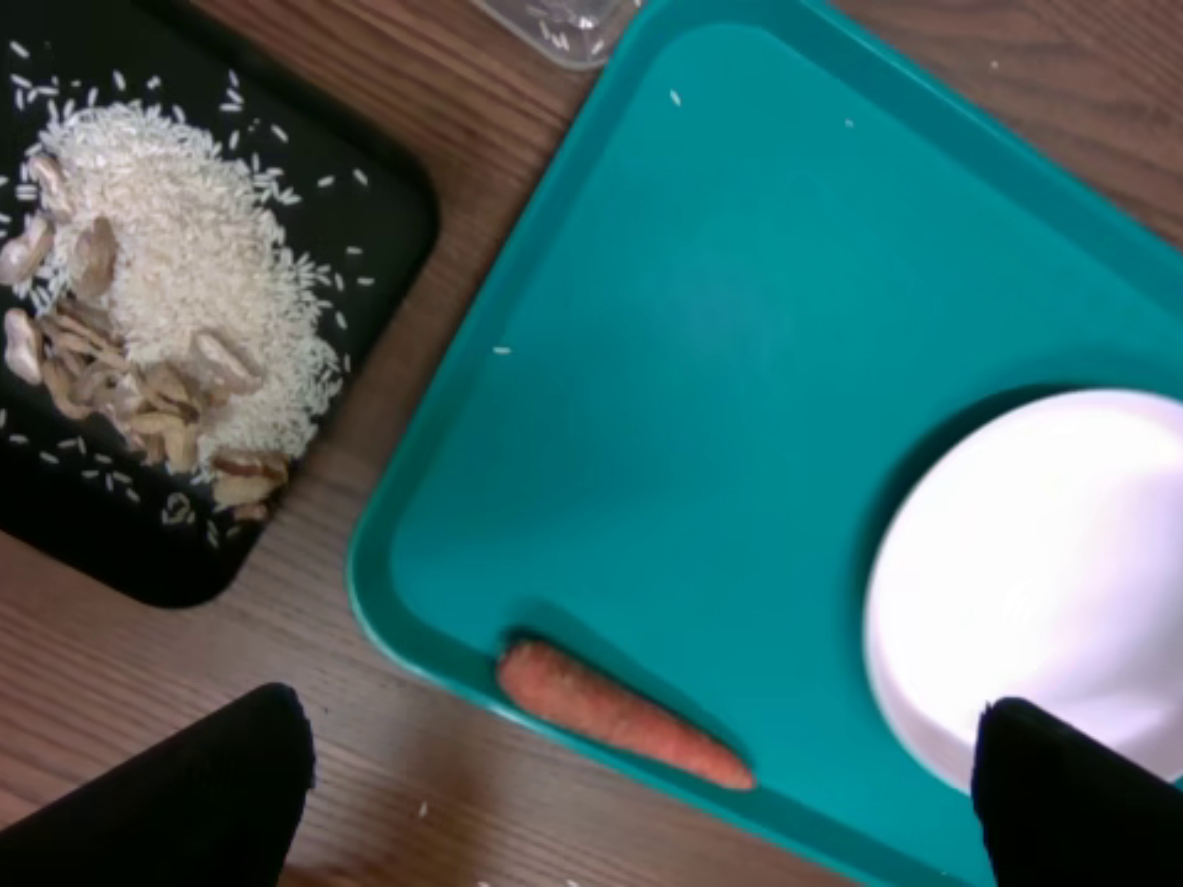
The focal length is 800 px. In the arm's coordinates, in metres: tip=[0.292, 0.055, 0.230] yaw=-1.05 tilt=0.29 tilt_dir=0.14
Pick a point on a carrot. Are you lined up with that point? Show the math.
Carrot: at (553, 686)
Spot straight below the gripper: (578, 424)
Gap right in the image ≈ -0.012 m
Gap up in the image ≈ -0.101 m
Image right, in the arm's axes = (cos(yaw), sin(yaw)) = (cos(-1.05), sin(-1.05)) = (0.498, -0.867)
Image up, in the arm's axes = (-sin(yaw), cos(yaw)) = (0.867, 0.498)
Move = gap right × image right + gap up × image up = -0.012 × (0.498, -0.867) + (-0.101) × (0.867, 0.498) = (-0.094, -0.040) m
Target = tip + move = (0.292, 0.055) + (-0.094, -0.040) = (0.198, 0.015) m
Distance to move = √((-0.094)² + (-0.040)²) = 0.102 m
Lined up (within 0.02 m)? 0.102 ≥ 0.02, so no
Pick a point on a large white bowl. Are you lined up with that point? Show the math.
Large white bowl: at (1090, 562)
Spot straight below the gripper: (578, 424)
Gap right in the image ≈ 0.228 m
Gap up in the image ≈ -0.064 m
Image right, in the arm's axes = (cos(yaw), sin(yaw)) = (cos(-1.05), sin(-1.05)) = (0.498, -0.867)
Image up, in the arm's axes = (-sin(yaw), cos(yaw)) = (0.867, 0.498)
Move = gap right × image right + gap up × image up = 0.228 × (0.498, -0.867) + (-0.064) × (0.867, 0.498) = (0.058, -0.230) m
Target = tip + move = (0.292, 0.055) + (0.058, -0.230) = (0.350, -0.175) m
Distance to move = √(0.058² + (-0.230)²) = 0.237 m
Lined up (within 0.02 m)? 0.237 ≥ 0.02, so no
